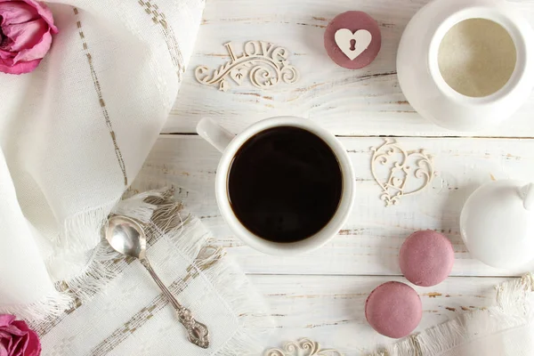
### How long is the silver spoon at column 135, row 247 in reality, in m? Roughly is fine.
Estimated 0.12 m.

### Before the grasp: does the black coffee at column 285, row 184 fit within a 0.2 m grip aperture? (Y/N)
Y.

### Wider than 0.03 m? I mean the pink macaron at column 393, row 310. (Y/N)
Y.

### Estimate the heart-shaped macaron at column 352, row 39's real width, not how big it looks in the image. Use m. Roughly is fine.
I'd estimate 0.04 m.

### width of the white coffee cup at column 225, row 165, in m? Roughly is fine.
Maybe 0.09 m.

